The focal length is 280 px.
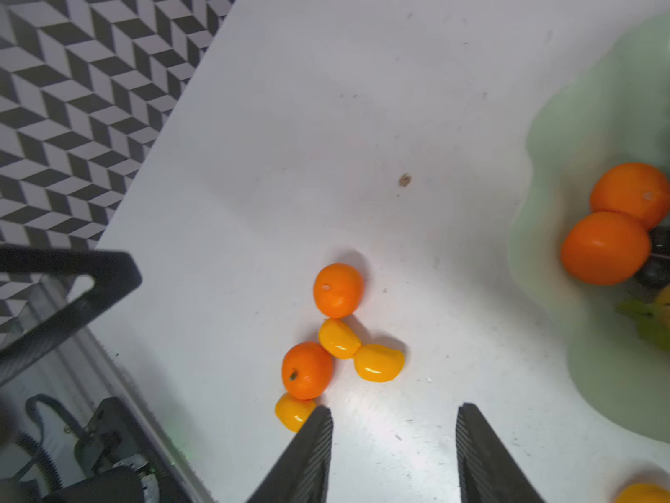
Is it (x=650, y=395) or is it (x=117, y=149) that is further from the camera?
(x=117, y=149)

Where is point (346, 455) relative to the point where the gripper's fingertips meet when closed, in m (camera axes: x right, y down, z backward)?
(-0.006, 0.093, -0.122)

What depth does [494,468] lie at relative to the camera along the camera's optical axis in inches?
2.35

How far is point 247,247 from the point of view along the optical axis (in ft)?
0.94

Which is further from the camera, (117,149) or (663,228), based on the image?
(117,149)

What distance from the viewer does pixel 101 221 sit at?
0.43m

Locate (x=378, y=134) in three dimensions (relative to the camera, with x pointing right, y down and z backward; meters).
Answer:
(0.040, -0.097, -0.248)

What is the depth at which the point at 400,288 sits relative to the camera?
0.708 feet

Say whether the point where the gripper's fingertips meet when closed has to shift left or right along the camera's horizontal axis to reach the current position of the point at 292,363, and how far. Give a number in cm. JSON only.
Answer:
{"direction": "left", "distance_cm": 4.8}

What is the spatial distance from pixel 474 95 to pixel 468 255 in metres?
0.12

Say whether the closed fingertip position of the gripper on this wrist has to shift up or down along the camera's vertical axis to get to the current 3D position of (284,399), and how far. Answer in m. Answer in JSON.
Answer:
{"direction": "down", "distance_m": 0.060}

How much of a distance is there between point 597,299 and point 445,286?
0.299ft

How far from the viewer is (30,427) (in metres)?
0.34

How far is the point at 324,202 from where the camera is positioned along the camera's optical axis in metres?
0.26

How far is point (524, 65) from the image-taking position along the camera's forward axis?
0.667 ft

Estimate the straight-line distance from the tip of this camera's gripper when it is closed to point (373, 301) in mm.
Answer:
133

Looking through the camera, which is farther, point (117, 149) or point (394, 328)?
point (117, 149)

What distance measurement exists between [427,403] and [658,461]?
129 millimetres

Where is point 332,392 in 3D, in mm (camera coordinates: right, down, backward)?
(-1, 106, -228)

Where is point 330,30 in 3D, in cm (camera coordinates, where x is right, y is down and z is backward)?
(-0.3, -21.1, -29.3)

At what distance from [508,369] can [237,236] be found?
0.851ft

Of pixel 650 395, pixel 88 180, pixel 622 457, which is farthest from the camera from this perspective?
pixel 88 180

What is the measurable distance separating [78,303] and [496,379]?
23.1 cm

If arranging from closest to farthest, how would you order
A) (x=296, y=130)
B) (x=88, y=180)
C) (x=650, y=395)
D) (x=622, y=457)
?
(x=650, y=395)
(x=622, y=457)
(x=296, y=130)
(x=88, y=180)

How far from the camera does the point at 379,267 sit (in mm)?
226

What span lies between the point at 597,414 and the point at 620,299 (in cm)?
6.7

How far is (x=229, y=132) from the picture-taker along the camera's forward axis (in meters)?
0.33
